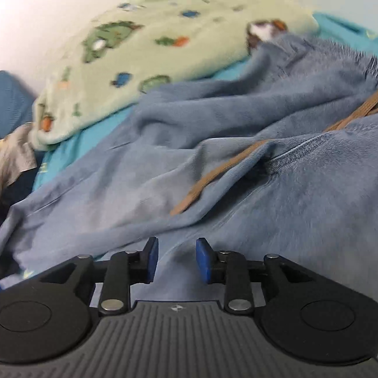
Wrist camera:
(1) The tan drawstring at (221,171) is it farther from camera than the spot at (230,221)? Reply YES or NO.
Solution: YES
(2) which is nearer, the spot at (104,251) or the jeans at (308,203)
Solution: the jeans at (308,203)
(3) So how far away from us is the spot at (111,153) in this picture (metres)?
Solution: around 0.332 m
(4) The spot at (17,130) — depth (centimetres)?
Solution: around 76.8 cm
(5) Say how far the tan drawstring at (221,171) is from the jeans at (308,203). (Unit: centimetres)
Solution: around 8.8 cm
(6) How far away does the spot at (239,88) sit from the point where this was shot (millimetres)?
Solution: around 254 mm
